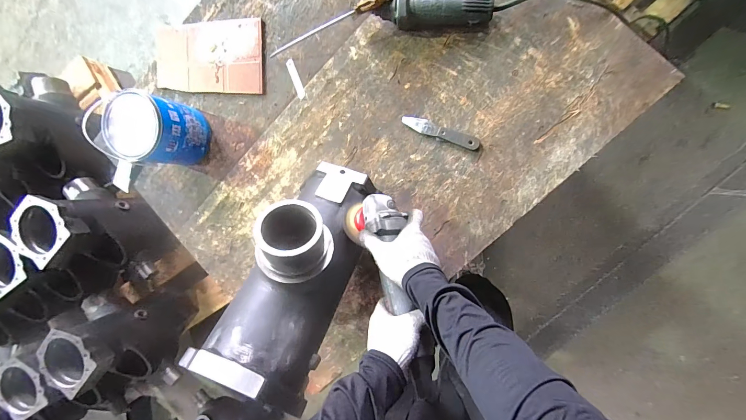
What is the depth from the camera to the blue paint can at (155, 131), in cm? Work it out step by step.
Edges: (84, 114), (210, 147)
Physical size across the view ≈ 31.2 cm
Size in pixels = sqrt((210 - 84)^2 + (147 - 114)^2) = 130 px
Focal length ≈ 320 px
Distance from the camera = focal length * physical size / size in pixels = 320 * 31.2 / 130 = 76.8 cm
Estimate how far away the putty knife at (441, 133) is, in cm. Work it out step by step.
Edges: (401, 118), (480, 145)
Physical size across the view ≈ 19.1 cm
Size in pixels = sqrt((480 - 401)^2 + (145 - 118)^2) = 83 px
Distance from the camera = focal length * physical size / size in pixels = 320 * 19.1 / 83 = 73.6 cm
